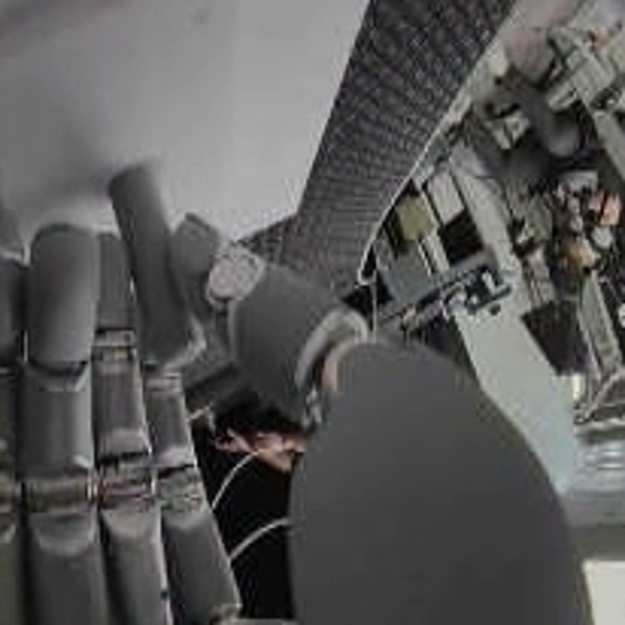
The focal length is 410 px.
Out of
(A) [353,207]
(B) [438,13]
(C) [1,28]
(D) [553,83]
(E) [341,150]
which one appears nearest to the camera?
(C) [1,28]

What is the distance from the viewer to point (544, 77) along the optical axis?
208.9cm

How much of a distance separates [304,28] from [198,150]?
0.05 metres

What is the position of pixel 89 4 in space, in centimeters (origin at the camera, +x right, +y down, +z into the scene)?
(-4.3, -5.3, 6.9)

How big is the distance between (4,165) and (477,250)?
4.402 ft

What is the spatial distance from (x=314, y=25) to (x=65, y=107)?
74 mm

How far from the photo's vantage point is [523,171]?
2.07 meters

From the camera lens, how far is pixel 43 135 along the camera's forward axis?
8.7 cm

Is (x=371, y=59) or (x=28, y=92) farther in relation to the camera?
(x=371, y=59)

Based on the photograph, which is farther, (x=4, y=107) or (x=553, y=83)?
(x=553, y=83)

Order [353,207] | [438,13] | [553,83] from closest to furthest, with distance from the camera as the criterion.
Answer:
[438,13] < [353,207] < [553,83]

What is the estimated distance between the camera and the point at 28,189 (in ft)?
0.32

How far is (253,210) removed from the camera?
0.21 m

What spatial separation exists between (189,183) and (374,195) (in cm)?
19.0

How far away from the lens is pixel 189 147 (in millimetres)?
132

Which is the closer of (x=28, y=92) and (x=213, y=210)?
(x=28, y=92)

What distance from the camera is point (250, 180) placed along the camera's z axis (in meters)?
0.18

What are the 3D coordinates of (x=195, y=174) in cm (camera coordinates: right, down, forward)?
(-4.3, -4.3, 14.8)

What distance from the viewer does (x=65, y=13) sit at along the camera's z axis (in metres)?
0.07

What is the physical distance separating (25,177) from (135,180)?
0.110 ft

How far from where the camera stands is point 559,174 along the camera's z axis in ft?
6.84

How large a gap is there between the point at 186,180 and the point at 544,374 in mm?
3461

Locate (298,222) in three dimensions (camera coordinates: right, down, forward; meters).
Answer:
(-0.008, -0.048, 0.274)
